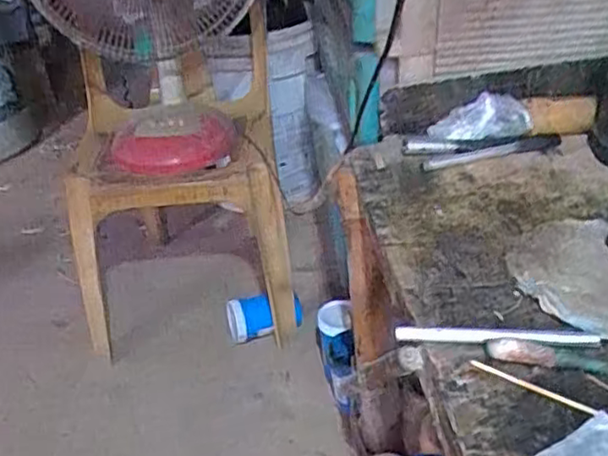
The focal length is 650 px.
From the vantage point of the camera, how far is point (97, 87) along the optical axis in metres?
1.33

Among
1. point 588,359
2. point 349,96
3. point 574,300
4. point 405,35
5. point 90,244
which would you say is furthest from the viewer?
point 90,244

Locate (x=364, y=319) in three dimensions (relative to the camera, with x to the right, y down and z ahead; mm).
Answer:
(89, 136, 975)

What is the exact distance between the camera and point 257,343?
1.33 metres

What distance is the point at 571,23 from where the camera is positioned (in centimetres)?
86.2

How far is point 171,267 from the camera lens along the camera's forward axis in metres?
1.66

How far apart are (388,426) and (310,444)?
0.14 meters

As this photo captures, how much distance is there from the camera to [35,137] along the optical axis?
80.46 inches

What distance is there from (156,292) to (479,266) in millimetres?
1154

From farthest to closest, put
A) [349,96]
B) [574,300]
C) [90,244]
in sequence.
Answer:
[90,244]
[349,96]
[574,300]

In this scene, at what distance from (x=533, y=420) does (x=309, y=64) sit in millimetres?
1300

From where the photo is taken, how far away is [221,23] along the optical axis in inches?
43.18

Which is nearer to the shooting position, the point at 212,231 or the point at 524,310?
the point at 524,310

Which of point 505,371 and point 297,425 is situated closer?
point 505,371

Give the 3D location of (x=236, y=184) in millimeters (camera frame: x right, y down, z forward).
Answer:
(-120, -76, 1137)

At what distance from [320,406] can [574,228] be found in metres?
0.64

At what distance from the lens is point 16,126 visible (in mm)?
2014

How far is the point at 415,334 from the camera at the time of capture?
55.1cm

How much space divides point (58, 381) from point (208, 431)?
0.37 meters

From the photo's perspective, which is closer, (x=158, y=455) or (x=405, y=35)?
(x=405, y=35)

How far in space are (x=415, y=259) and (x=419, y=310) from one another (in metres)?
0.08

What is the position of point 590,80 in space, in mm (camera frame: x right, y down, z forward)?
(365, -188, 832)

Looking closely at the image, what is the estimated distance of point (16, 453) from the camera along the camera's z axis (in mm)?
1130
